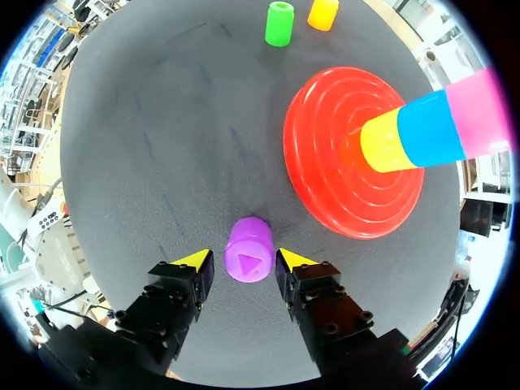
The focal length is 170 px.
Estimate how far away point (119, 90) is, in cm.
14.9
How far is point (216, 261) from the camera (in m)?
0.15
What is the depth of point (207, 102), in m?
0.14
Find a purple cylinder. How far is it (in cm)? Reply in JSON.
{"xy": [248, 254], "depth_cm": 9.9}
